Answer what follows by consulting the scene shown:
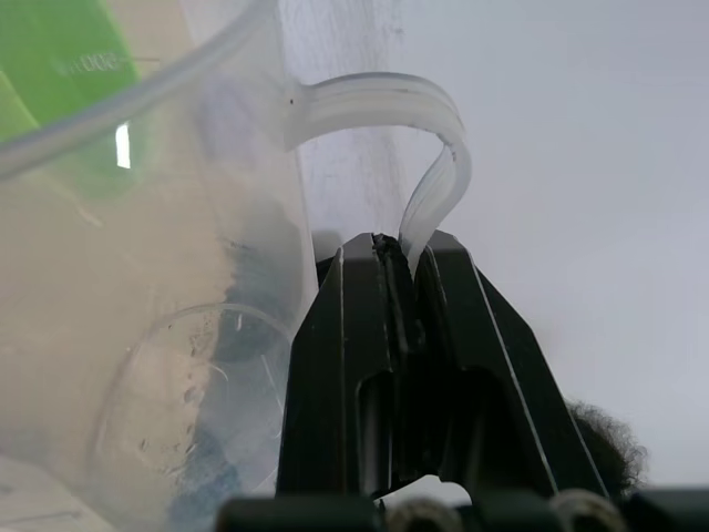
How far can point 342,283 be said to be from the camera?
68mm

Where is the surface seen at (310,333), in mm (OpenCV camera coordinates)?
(-6, 10, 62)

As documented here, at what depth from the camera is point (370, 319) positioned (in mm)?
62

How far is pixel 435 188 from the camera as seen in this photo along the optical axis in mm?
73

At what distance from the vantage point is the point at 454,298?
6.4 centimetres

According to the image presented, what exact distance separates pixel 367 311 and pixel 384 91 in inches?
1.27

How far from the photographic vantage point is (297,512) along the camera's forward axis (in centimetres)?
4.5

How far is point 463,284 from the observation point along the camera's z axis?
0.067m

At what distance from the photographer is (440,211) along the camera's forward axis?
74 millimetres

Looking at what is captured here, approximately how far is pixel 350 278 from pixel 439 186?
2.2 centimetres

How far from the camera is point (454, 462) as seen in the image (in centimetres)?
6.2

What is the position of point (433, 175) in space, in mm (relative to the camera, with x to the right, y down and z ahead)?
(13, -15, 74)

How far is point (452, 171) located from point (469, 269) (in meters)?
0.016

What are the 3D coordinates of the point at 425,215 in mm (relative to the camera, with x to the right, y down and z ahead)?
(12, -8, 74)

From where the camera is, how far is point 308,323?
0.063 metres
